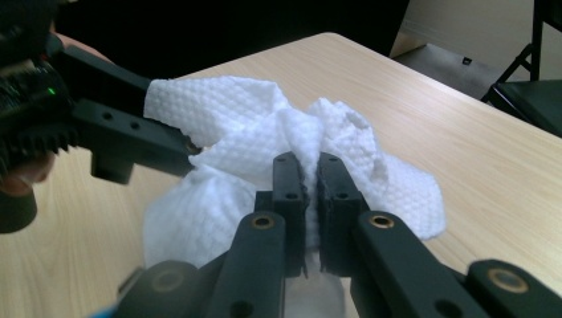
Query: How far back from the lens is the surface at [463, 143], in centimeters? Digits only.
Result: 34.3
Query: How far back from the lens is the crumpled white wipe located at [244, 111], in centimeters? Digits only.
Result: 10.5
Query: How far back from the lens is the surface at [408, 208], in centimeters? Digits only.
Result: 9.7
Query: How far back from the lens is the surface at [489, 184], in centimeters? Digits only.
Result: 29.7
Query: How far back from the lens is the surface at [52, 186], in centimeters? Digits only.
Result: 30.4
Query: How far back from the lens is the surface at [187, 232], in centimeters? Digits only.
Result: 8.7
